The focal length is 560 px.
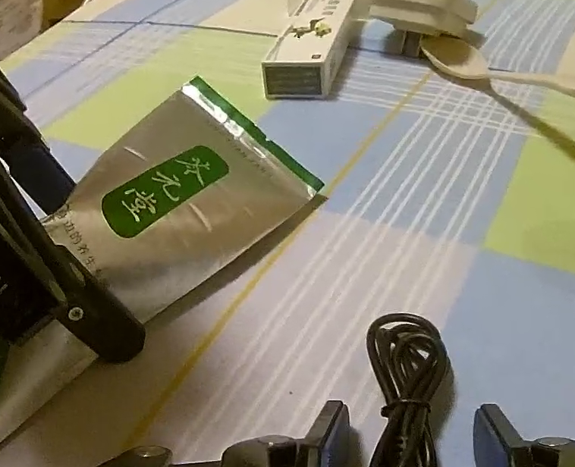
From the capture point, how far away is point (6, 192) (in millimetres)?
139

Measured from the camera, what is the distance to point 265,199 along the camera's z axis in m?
0.234

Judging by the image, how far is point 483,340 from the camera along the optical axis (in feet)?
0.599

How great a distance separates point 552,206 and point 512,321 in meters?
0.073

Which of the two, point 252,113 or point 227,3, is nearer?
point 252,113

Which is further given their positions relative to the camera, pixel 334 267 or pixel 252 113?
pixel 252 113

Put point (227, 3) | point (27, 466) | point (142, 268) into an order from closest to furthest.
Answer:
1. point (27, 466)
2. point (142, 268)
3. point (227, 3)

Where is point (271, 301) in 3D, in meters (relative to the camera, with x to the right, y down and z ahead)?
(-0.006, 0.025, 0.212)

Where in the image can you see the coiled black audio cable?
[410, 424]

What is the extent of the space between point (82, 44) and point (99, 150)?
21.2 cm

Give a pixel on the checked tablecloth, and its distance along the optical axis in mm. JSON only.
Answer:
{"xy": [564, 303], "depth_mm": 189}

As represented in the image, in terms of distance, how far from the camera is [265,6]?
46.8 cm

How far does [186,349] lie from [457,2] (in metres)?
0.267

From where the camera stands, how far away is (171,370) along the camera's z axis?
19.5 cm

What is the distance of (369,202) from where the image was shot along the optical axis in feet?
0.817

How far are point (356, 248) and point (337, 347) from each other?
0.050 meters

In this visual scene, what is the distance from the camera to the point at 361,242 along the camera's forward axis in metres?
0.229

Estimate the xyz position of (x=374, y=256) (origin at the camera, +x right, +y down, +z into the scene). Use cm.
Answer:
(3.4, 0.9, 22.2)

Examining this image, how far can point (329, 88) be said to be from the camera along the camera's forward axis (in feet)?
1.079
